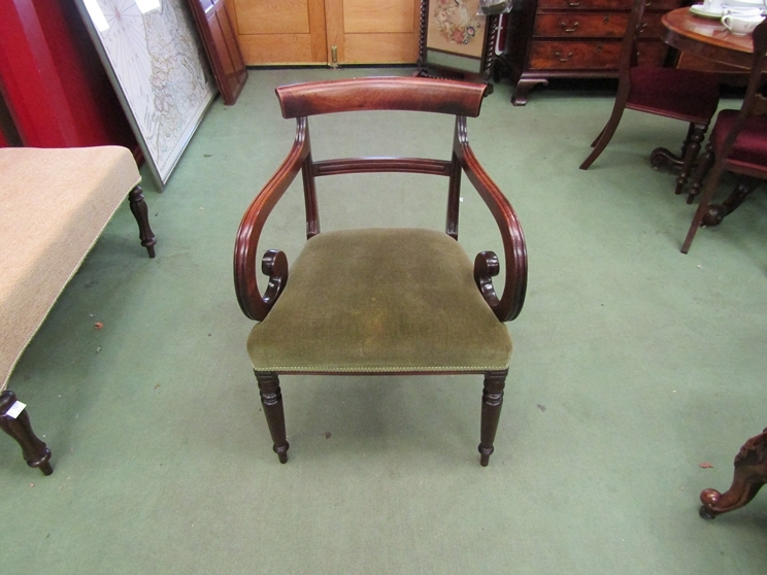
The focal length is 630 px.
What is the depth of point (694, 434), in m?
1.57
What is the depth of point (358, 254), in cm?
144.9
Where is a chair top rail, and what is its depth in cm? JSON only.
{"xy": [381, 97], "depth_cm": 143.2}
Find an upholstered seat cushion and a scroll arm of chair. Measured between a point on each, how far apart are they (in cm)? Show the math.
Upholstered seat cushion: at (379, 309), depth ≈ 129.1 cm
Scroll arm of chair: at (506, 230), depth ≈ 121.7 cm
Difference across the image ≈ 29.2 cm
Depth difference = 129.1 − 121.7 = 7.4 cm
Distance = √(difference across the image² + depth difference²) = √(29.2² + 7.4²) = 30.1 cm
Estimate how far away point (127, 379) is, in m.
1.71
